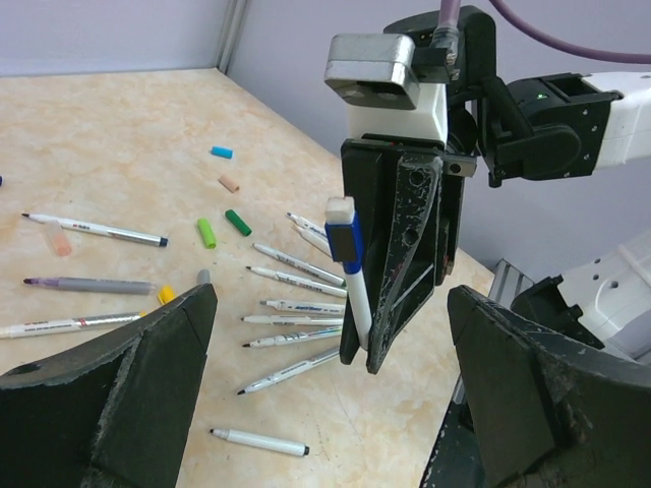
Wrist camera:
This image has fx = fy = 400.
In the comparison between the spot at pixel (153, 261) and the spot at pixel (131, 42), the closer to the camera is the spot at pixel (153, 261).
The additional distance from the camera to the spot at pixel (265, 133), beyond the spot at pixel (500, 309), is 612 millimetres.
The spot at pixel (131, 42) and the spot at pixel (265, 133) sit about 273 millimetres from each other.
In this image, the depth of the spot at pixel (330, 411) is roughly 381 millimetres.
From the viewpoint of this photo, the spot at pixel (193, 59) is 820 millimetres away.
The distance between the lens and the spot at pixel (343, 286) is 511 millimetres.
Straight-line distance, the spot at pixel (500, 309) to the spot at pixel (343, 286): 399 millimetres.
